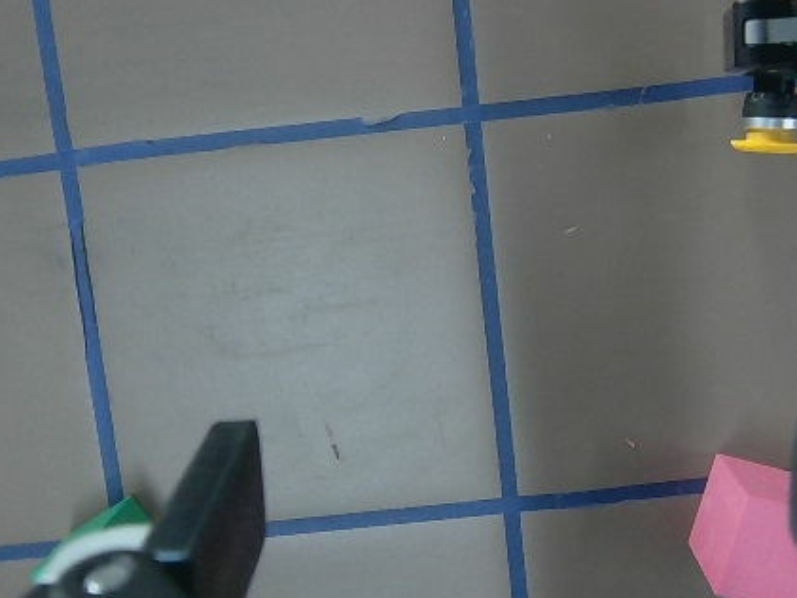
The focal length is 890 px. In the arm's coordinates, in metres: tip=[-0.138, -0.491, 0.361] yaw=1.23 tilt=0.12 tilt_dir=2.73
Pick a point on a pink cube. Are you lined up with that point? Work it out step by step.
Pink cube: at (752, 561)
Spot straight below the gripper: (491, 236)
Offset right in the image: about 0.137 m
Offset up in the image: about -0.170 m
Image right, in the arm's axes = (cos(yaw), sin(yaw)) = (cos(1.23), sin(1.23)) = (0.334, 0.942)
Image up, in the arm's axes = (-sin(yaw), cos(yaw)) = (-0.942, 0.334)
Move = offset right * image right + offset up * image up = 0.137 * (0.334, 0.942) + (-0.170) * (-0.942, 0.334) = (0.206, 0.072) m
Goal = tip + move = (-0.138, -0.491) + (0.206, 0.072) = (0.068, -0.419) m
Distance to move = sqrt(0.206^2 + 0.072^2) = 0.218 m
Lined up (within 0.02 m)? 0.218 >= 0.02, so no
